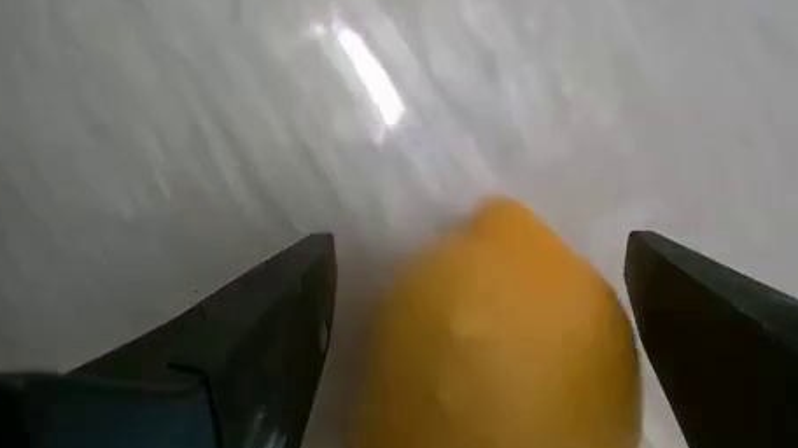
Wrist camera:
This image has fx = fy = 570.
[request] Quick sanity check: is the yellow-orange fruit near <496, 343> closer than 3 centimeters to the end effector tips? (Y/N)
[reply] Y
